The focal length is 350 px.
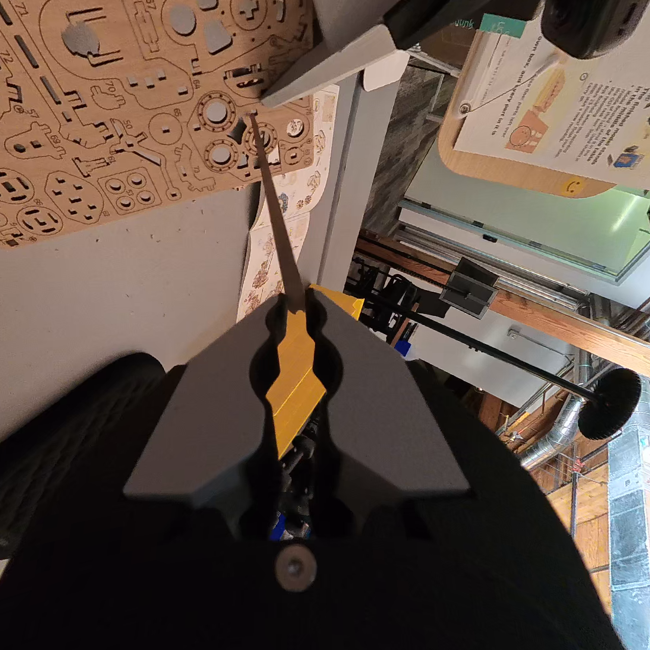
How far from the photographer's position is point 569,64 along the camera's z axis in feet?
1.271

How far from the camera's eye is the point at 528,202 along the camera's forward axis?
13.264ft

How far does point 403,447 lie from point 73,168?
191mm

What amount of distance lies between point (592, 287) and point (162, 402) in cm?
475.2

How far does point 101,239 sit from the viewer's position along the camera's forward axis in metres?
0.228

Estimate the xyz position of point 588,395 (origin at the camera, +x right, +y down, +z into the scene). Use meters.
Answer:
(1.362, 0.367, 1.924)

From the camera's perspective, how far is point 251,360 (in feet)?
0.312

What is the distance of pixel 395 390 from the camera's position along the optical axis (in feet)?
0.288

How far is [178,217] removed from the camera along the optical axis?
28.1 centimetres

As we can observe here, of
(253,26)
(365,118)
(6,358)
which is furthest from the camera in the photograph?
(365,118)

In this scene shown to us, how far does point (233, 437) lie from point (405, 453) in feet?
0.118

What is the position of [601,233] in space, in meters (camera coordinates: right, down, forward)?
(2.866, -0.960, 3.876)

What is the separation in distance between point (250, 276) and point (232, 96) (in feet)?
0.906

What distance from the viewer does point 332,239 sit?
649 millimetres

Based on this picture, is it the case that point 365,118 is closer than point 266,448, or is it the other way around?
point 266,448

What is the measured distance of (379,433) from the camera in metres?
0.076

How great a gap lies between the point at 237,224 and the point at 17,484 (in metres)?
0.283

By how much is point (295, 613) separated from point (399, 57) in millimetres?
651

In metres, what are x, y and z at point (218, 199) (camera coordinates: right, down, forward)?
(-0.100, -0.116, 0.316)

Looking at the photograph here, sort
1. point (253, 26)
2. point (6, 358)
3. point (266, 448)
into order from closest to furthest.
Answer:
point (266, 448) → point (253, 26) → point (6, 358)

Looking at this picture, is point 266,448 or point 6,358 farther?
point 6,358

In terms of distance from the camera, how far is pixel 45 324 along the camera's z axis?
218 millimetres

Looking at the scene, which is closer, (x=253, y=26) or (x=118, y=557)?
(x=118, y=557)
